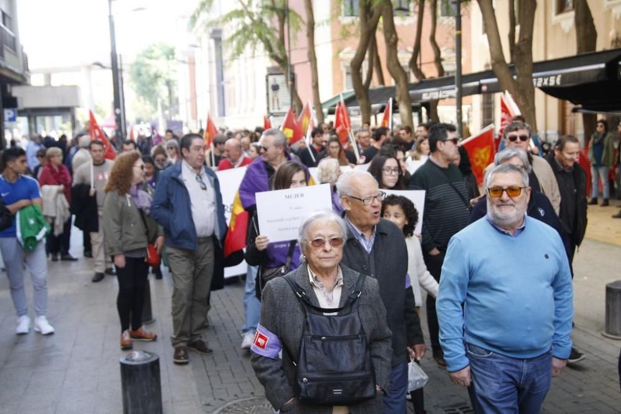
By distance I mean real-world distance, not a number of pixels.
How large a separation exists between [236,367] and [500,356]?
12.2 feet

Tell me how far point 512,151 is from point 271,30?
26756mm

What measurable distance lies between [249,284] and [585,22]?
14055mm

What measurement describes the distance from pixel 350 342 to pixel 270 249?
2.84 meters

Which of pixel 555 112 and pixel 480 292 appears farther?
pixel 555 112

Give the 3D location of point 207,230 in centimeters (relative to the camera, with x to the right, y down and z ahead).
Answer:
(-94, 22, 759)

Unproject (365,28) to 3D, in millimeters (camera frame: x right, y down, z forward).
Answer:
(1564, -5090, 23500)

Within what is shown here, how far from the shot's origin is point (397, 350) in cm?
464

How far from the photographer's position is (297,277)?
12.5ft

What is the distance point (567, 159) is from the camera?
7.39 metres

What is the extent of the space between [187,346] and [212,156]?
723cm

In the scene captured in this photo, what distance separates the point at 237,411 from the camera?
6.24 metres

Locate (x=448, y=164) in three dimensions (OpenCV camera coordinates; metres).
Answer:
(1.17, -0.36, 7.03)

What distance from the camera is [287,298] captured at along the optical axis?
3.74 m

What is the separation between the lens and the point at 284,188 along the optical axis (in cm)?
627

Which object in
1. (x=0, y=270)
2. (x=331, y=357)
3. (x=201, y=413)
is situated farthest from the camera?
(x=0, y=270)

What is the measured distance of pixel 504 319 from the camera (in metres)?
4.09

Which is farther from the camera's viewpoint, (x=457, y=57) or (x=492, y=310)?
(x=457, y=57)

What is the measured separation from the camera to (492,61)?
50.9ft

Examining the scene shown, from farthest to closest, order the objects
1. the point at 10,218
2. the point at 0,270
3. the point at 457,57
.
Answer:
1. the point at 457,57
2. the point at 0,270
3. the point at 10,218

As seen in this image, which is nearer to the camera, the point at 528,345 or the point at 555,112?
the point at 528,345

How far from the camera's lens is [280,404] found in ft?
12.1

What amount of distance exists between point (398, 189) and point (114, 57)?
1851cm
